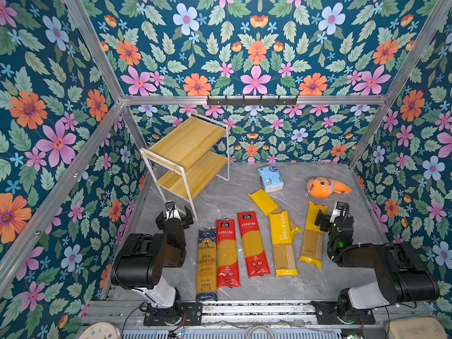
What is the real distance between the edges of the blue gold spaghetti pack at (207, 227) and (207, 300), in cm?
28.8
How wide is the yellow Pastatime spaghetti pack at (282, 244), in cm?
9.3
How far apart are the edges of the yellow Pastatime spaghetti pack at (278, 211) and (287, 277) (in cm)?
27.7
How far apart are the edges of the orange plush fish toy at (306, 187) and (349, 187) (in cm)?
23.8
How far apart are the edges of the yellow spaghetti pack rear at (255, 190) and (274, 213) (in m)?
0.15
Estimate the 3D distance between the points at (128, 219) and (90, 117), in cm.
50.5
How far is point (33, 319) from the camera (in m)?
0.58
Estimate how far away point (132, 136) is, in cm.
108.6
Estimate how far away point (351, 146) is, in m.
1.18
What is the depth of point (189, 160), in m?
0.79
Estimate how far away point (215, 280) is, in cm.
82.1
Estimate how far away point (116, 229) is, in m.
0.97
